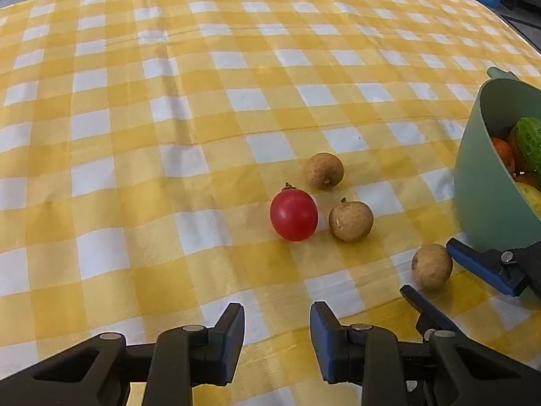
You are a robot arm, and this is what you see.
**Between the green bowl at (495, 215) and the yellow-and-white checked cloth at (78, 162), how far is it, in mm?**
It's about 271 mm.

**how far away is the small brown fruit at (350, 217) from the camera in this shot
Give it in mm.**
I'd estimate 224 mm.

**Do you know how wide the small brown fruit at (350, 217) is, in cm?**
It measures about 2.8 cm.

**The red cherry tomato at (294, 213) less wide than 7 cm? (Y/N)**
Y.

